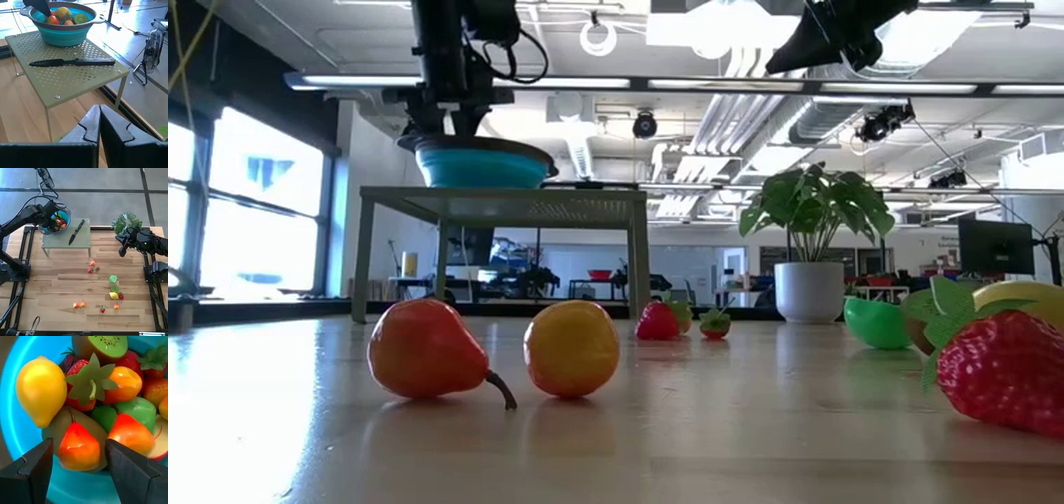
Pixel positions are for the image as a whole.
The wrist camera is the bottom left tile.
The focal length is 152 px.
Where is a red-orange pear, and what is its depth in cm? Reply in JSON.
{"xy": [77, 447], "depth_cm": 9.9}
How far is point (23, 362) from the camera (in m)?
0.133
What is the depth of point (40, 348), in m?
0.139
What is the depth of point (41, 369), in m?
0.111
